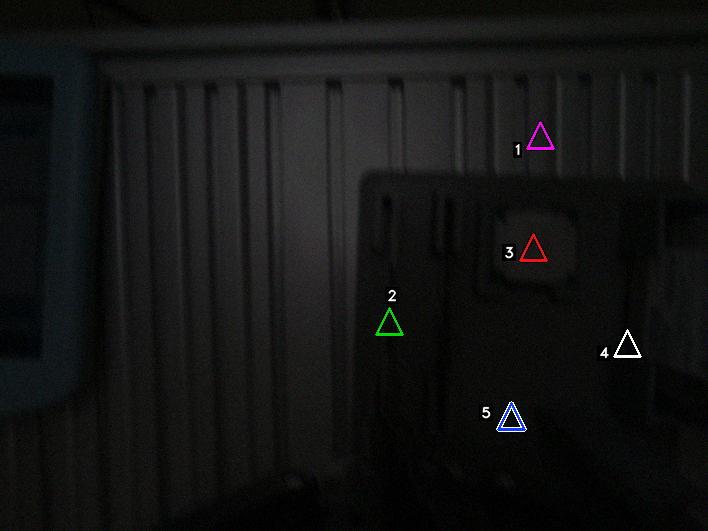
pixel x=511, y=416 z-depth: 10.8 inches
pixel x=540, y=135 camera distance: 10.8 inches
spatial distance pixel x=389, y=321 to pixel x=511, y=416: 3.9 inches
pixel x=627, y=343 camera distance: 10.5 inches
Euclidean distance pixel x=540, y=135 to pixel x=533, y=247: 3.0 inches
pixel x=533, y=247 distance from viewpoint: 10.1 inches
